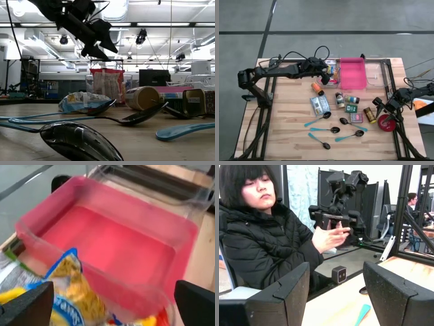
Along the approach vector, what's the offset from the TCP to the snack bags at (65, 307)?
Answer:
Looks like 7.9 centimeters.
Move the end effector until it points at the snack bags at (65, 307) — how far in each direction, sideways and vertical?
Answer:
4.4 centimeters left and 6.8 centimeters down.
